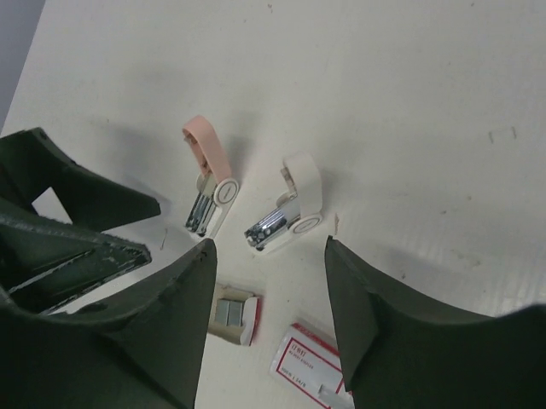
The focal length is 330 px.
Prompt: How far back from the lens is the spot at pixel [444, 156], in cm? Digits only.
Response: 21.3

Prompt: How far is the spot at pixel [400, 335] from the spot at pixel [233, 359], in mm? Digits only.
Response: 229

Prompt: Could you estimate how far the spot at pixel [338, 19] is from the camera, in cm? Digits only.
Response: 26.9

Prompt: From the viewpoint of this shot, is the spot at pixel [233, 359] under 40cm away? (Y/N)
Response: Y

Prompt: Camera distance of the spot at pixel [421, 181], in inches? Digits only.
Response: 8.5

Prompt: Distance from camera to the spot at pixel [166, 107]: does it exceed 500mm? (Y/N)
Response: N

